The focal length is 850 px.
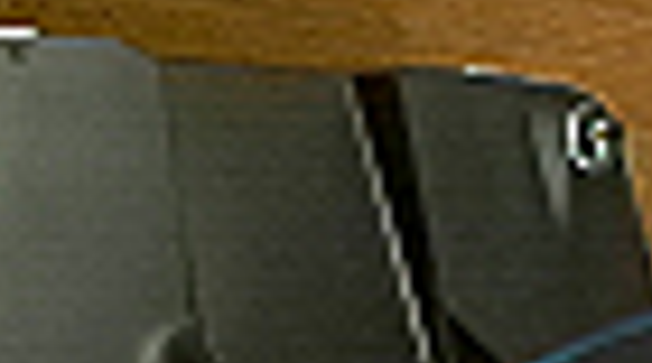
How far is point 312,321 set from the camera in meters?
0.570

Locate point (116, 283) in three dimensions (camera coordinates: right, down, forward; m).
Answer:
(-0.122, 0.059, 0.477)

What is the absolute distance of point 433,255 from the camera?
2.003ft

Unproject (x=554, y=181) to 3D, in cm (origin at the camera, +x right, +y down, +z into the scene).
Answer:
(17.8, 0.1, 69.7)

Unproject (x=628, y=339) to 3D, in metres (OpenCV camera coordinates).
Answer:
(0.232, 0.124, 0.680)

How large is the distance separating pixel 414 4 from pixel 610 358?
0.405 meters

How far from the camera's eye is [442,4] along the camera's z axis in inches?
35.96

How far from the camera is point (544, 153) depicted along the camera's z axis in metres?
0.702

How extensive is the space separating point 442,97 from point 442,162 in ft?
0.183

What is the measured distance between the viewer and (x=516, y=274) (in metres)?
0.646

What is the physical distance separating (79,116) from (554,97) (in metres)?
0.400

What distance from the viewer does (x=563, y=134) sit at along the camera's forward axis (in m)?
0.715

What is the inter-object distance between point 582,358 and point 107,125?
1.261 feet

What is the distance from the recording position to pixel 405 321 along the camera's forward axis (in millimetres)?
614

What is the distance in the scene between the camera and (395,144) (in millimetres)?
644

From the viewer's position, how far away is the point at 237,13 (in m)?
0.768

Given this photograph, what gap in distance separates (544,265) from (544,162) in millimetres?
85
